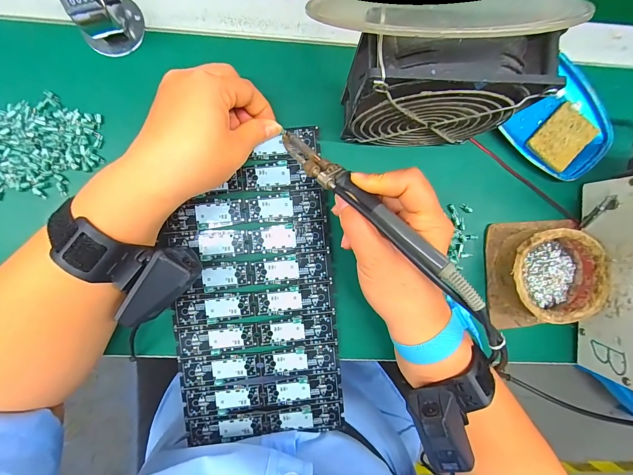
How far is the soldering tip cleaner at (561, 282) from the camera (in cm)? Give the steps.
Edges: (512, 276), (609, 276)
True size ≈ 9.0 cm
Size in the image = 609 − 512 = 97 px
Focal length ≈ 300 px
Distance = focal length × true size ÷ size in the image = 300 × 9.0 ÷ 97 = 27.8 cm
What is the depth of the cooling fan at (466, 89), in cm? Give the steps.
Edges: (344, 89), (564, 86)
True size ≈ 16.5 cm
Size in the image = √((564 − 344)² + (89 − 86)²) = 220 px
Distance = focal length × true size ÷ size in the image = 300 × 16.5 ÷ 220 = 22.5 cm
